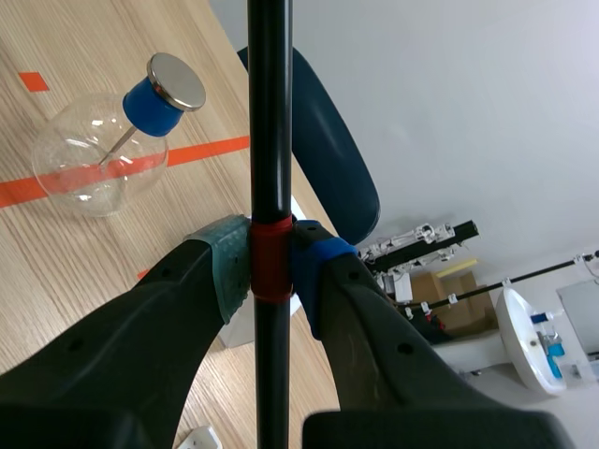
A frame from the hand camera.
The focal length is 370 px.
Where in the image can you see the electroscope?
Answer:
113,140
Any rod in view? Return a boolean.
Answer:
true
